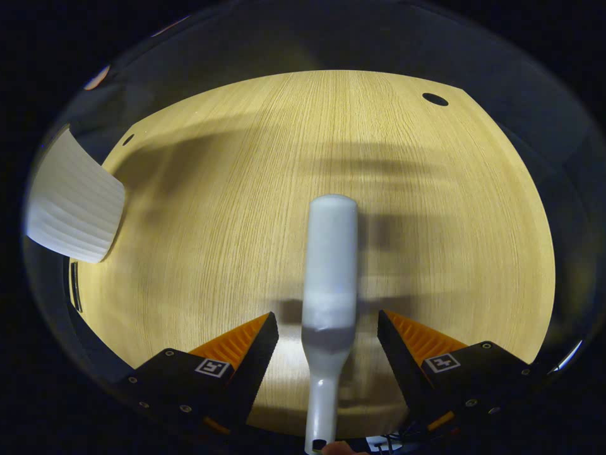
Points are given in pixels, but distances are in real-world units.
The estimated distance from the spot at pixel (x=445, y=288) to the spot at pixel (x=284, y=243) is 150 millimetres.
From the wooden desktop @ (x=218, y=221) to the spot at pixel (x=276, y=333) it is 133 millimetres.
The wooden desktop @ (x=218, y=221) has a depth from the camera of 195 millimetres.
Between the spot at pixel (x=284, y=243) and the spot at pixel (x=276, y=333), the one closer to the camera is the spot at pixel (x=276, y=333).
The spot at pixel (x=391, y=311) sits 139 millimetres from the camera.
